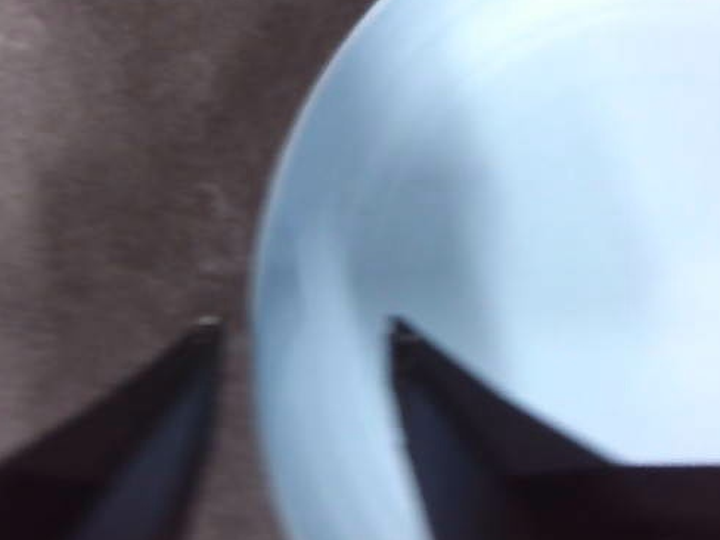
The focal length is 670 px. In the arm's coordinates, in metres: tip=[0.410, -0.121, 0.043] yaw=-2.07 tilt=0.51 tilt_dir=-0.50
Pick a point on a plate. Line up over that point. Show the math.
Plate: at (521, 170)
Spot straight below the gripper: (304, 336)
Gap right in the image ≈ 0.052 m
Gap up in the image ≈ 0.039 m
Image right, in the arm's axes = (cos(yaw), sin(yaw)) = (cos(-2.07), sin(-2.07)) = (-0.479, -0.878)
Image up, in the arm's axes = (-sin(yaw), cos(yaw)) = (0.878, -0.479)
Move = gap right × image right + gap up × image up = 0.052 × (-0.479, -0.878) + 0.039 × (0.878, -0.479) = (0.009, -0.064) m
New position = tip + move = (0.410, -0.121) + (0.009, -0.064) = (0.419, -0.185) m
Length of the move = √(0.009² + (-0.064)²) = 0.065 m
Lined up before moving (within 0.02 m)? 0.065 ≥ 0.02, so no
